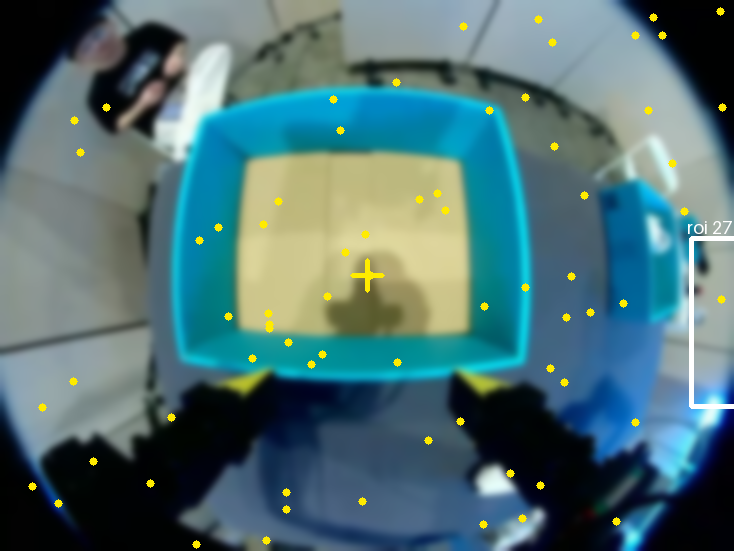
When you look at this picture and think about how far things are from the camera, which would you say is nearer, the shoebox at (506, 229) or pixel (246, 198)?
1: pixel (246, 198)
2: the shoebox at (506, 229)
2: the shoebox at (506, 229)
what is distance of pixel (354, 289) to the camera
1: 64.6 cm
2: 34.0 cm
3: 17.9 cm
2: 34.0 cm
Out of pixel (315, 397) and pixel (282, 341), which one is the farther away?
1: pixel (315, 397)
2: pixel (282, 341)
1: pixel (315, 397)
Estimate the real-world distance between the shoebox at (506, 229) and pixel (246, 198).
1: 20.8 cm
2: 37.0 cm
2: 37.0 cm
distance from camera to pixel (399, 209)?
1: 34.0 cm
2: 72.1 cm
1: 34.0 cm
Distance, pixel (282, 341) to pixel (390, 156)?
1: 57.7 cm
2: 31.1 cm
2: 31.1 cm
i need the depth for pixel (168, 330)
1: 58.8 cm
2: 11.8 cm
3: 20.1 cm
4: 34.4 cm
4: 34.4 cm
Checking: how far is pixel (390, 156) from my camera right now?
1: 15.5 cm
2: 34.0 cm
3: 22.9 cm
2: 34.0 cm
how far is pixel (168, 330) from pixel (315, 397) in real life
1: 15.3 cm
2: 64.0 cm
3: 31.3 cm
3: 31.3 cm
